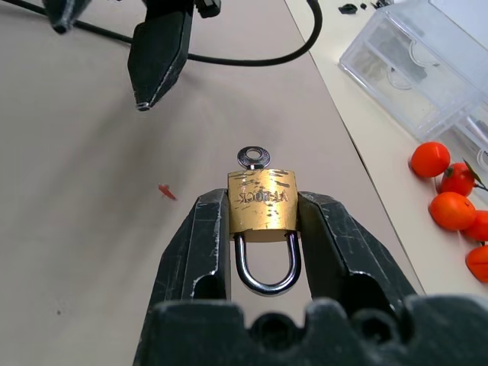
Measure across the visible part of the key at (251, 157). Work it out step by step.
Real span ≈ 1.2 cm
Endpoints: (237, 157), (270, 157)
Apparent span = 270 - 237 = 33 px
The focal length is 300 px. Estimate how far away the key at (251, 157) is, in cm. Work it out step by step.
Distance = focal length * real span / apparent span = 300 * 1.2 / 33 = 10.9 cm
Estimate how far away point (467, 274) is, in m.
0.29
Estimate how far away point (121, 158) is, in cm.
21.0
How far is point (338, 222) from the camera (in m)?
0.07
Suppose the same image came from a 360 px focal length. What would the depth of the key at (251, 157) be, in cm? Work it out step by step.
Distance = focal length * real span / apparent span = 360 * 1.2 / 33 = 13.1 cm
